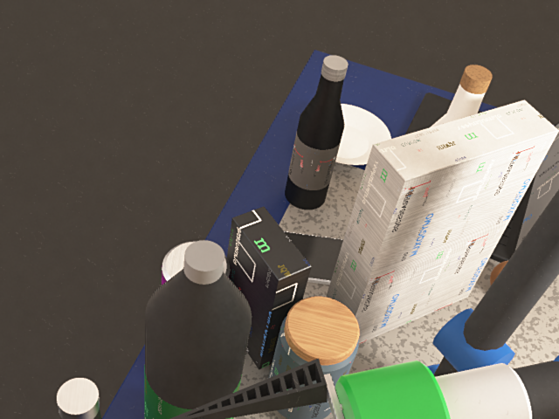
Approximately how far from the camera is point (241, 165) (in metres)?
2.068

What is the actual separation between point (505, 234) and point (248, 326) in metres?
0.556

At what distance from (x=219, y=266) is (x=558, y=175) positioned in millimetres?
666

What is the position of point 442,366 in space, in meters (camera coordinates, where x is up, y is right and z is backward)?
(-0.167, 0.174, -0.770)

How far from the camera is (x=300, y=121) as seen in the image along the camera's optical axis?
0.934 meters

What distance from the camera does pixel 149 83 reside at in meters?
2.267

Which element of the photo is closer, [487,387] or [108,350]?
[487,387]

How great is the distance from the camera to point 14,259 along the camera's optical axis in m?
1.736

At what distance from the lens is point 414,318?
90.8 centimetres

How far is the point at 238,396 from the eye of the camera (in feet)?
1.735

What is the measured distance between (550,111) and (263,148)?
5.504 ft

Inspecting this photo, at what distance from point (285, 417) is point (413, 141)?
33.6cm

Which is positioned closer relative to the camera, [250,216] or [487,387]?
[487,387]

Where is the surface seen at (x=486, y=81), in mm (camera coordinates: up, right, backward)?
(136, 220, -766)

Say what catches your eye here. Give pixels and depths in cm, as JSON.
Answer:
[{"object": "box", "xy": [435, 214], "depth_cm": 73.5}, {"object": "bottle", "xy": [195, 335], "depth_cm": 55.8}]

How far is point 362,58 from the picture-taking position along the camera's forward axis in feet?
8.269

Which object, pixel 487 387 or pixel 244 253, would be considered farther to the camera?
pixel 244 253

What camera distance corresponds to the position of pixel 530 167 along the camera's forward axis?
2.523 feet
